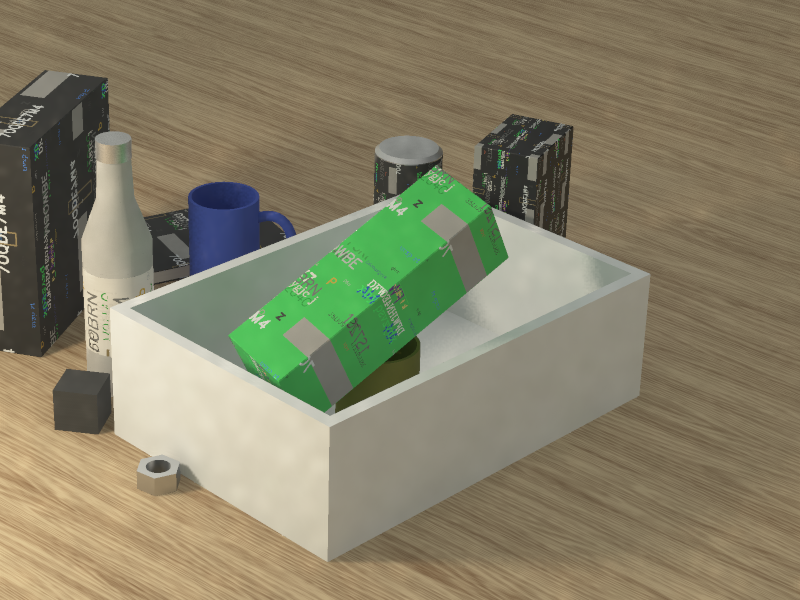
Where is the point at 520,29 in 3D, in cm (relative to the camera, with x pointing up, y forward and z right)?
(34.9, 267.9, 15.6)

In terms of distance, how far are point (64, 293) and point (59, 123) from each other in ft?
0.54

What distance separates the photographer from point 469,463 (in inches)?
66.20

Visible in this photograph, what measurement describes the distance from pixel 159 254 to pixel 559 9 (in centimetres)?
91.8

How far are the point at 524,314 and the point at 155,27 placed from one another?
94.1cm

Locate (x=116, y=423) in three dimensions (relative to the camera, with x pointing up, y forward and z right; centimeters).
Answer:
(-10.4, 174.3, -23.8)

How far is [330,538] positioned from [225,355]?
27.3 cm

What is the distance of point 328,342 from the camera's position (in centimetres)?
161.1

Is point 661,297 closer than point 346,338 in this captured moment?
No

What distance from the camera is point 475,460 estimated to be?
1.69m

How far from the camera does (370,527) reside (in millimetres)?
1614

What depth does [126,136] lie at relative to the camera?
5.679 ft

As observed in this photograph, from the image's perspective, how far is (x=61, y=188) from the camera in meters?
1.85

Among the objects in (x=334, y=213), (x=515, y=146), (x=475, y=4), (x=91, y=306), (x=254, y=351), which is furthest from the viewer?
(x=475, y=4)

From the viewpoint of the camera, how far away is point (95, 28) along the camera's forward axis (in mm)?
2637

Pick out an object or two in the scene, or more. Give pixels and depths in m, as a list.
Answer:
- block (82, 401): 1.736 m

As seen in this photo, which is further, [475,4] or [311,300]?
[475,4]

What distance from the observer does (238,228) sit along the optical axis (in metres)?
1.93
